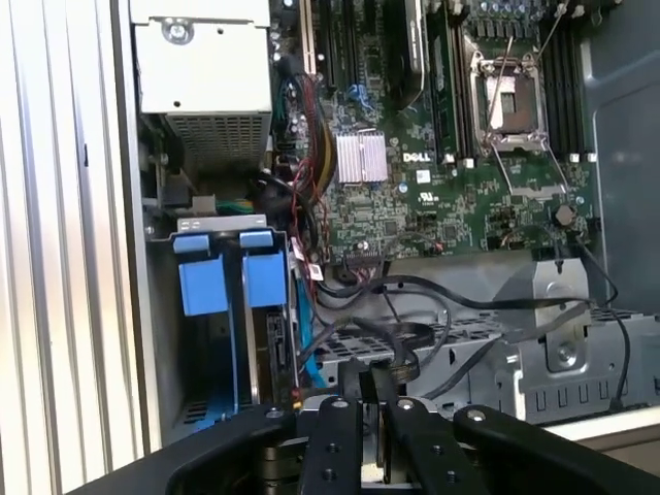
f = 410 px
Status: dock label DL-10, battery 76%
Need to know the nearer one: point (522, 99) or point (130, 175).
Point (130, 175).
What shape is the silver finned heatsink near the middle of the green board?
Roughly square
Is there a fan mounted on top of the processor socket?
No, it's uncovered.
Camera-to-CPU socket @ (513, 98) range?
39.6 cm.
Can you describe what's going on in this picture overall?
A black robotic gripper reaches in from the bottom edge over an opened Dell computer case. Inside are a green circuit board, a metal power supply box, blue plastic drive-bay parts and a tangle of mostly black cables. A ribbed, light-coloured surface runs along the left side.
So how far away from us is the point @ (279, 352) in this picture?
21.5 cm.
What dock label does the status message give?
DL-10
